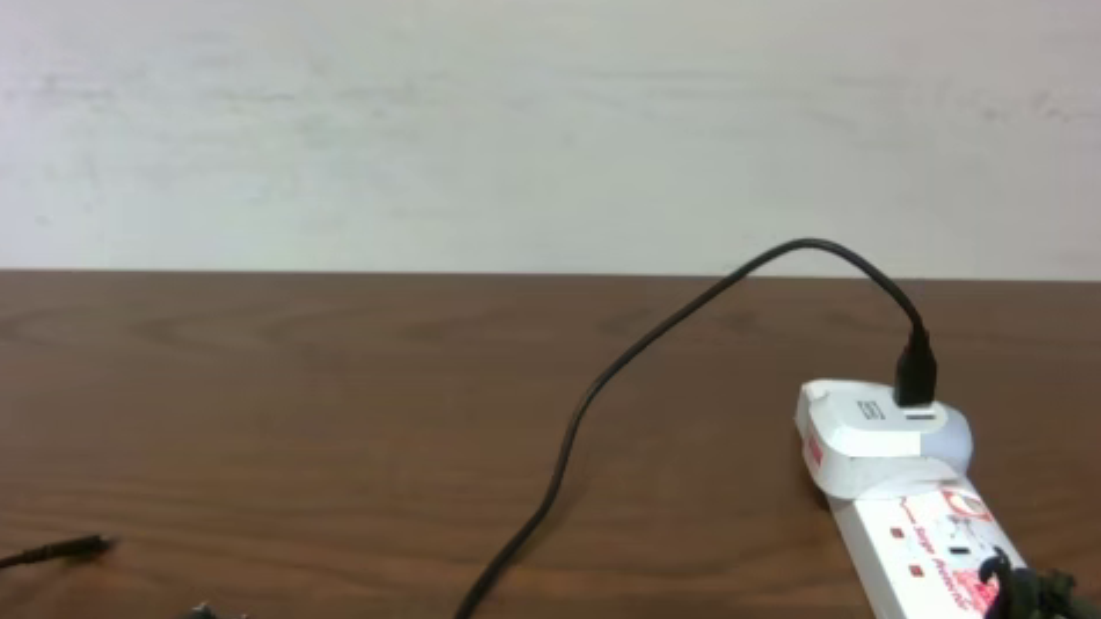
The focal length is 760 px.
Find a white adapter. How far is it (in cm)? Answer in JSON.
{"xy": [886, 453], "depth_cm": 32.4}
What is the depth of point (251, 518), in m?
0.364
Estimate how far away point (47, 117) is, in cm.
56.0
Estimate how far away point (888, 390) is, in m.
0.351
